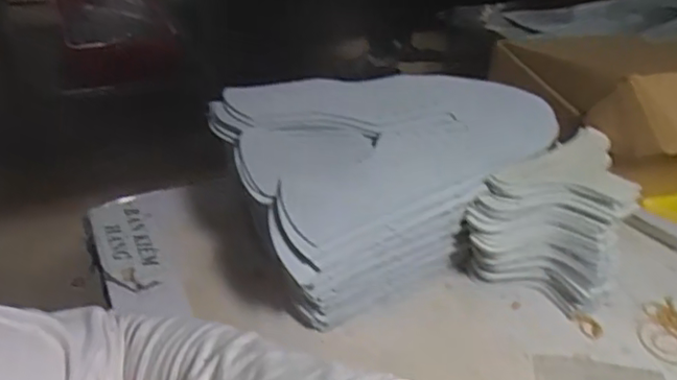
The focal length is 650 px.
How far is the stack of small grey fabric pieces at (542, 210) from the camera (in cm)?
53.9
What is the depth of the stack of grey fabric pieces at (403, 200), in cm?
56.6
